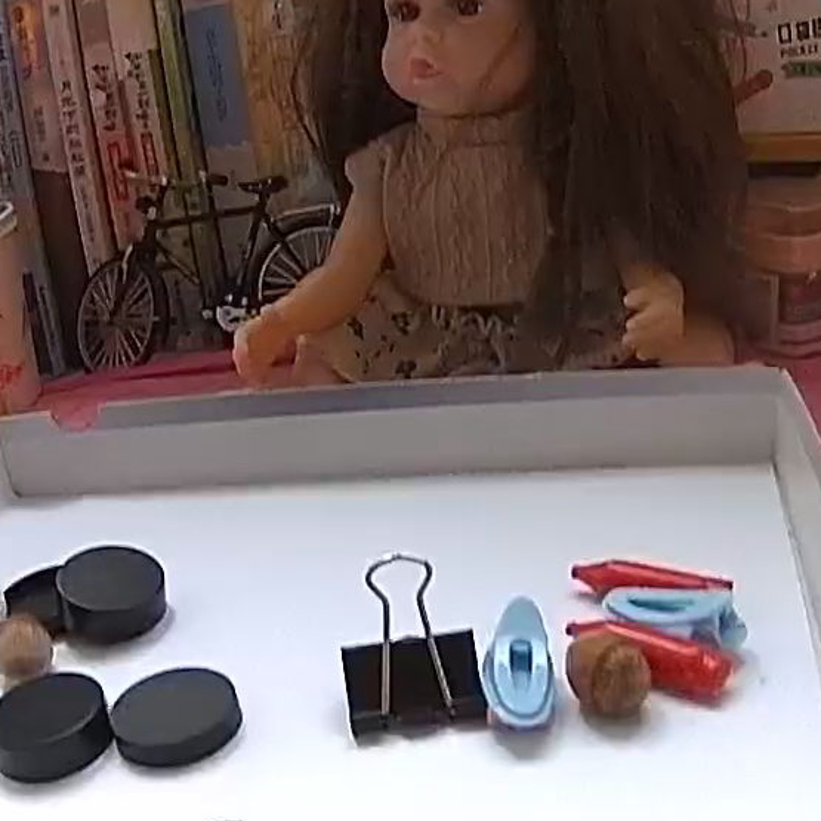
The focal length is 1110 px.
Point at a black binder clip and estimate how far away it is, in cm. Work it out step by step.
Position in the image: (403, 684)
Edges: (342, 652), (470, 632)
Apparent span = √((470 − 342)² + (652 − 632)²) = 130 px
True span ≈ 3.2 cm
Distance from the camera = focal length × true span / apparent span = 1110 × 3.2 / 130 = 27.3 cm
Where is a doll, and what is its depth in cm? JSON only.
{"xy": [518, 104], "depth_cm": 40.6}
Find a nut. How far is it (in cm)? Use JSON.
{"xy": [608, 670], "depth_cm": 25.8}
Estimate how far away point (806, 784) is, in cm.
23.9
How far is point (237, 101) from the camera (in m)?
0.523
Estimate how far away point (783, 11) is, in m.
0.462
